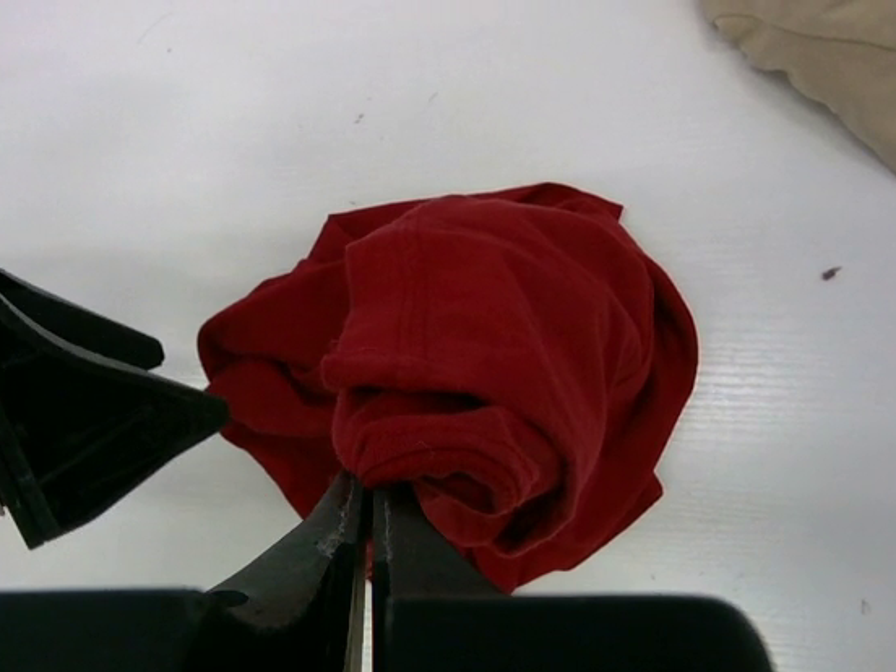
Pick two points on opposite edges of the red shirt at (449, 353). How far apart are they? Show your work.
Actual span ≈ 23.1 cm
Opposite edges: (331, 215), (609, 539)
Apparent span = √((609 - 331)² + (539 - 215)²) = 427 px
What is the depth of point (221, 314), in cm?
33.9
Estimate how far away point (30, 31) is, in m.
0.434
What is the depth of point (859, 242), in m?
0.307
